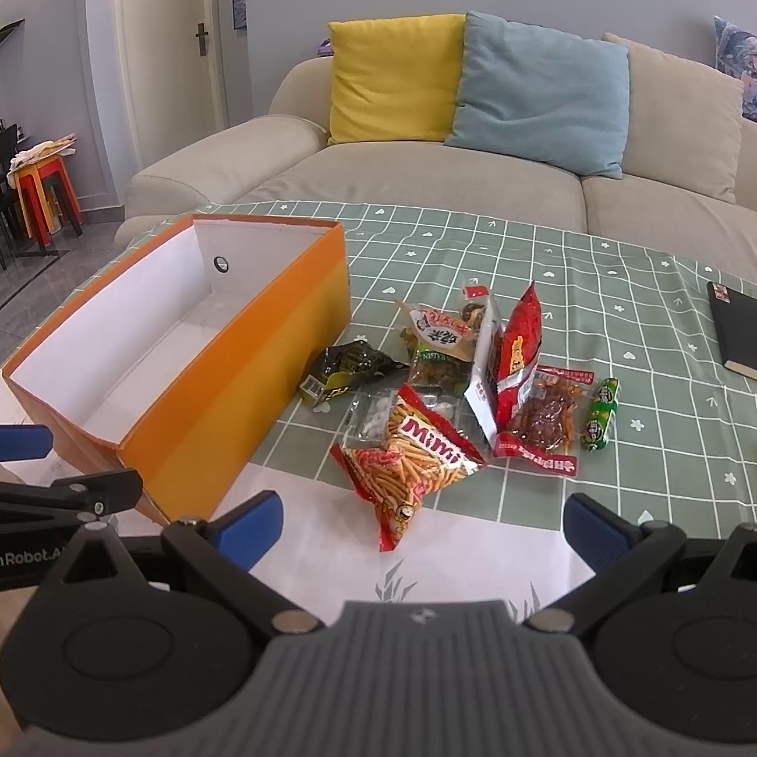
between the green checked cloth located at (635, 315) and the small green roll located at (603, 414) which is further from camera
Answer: It would be the green checked cloth.
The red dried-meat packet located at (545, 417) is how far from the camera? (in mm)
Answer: Around 363mm.
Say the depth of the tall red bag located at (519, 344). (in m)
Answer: About 0.342m.
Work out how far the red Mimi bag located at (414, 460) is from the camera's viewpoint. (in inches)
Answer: Around 11.2in.
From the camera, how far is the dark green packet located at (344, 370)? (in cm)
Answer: That's 38.9cm.
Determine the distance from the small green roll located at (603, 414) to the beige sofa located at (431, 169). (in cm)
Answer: 70.1cm or so.
